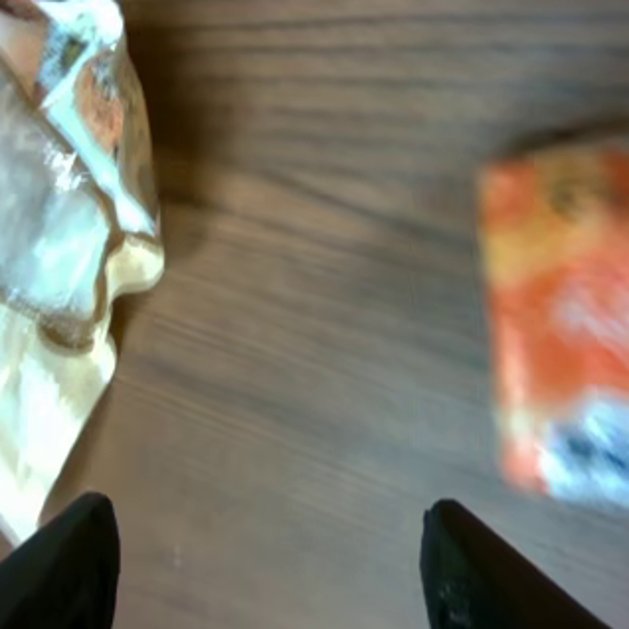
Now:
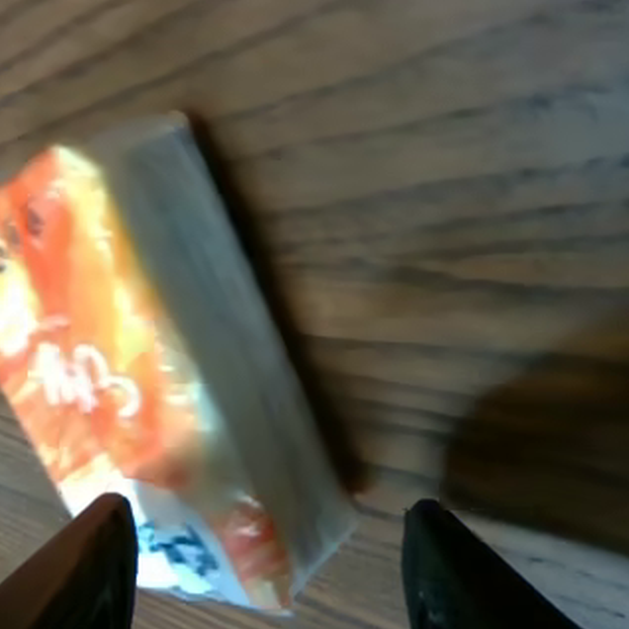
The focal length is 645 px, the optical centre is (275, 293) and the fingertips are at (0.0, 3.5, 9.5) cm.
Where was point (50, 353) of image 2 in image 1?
[583, 295]
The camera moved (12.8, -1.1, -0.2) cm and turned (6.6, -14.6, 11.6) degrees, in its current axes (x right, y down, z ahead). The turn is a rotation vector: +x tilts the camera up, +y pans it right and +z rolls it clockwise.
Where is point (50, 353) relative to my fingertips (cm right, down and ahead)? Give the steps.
Match in image 1: (583, 295)
Lens distortion: small
With the camera's turn undone = (583, 295) rotated by (-6.6, 14.6, -11.6) degrees = (819, 284)
Parallax in x = 819 - 50 = 769 px
Pixels from centre = 819 - 275 = 544 px
Depth = (focal length * move right - pixels from centre * move ahead) / parallax = (645 * 12.8 - 544 * (-0.2)) / 769 = (8256 - (-108.8)) / 769 = 8364.8 / 769 = 10.9 cm
Right of the camera = (x - centre x) * depth / focal length = (50 - 275) * 10.9 / 645 = -3.8 cm
Down from the camera = (y - centre y) * depth / focal length = (353 - 293) * 10.9 / 645 = 1.0 cm
From the fingertips = (right, down, depth) - fingertips = (-3.8, 1.0, 10.9) - (0.0, 3.5, 9.5) = (-3.8, -2.5, 1.4) cm
Between the fingers? no
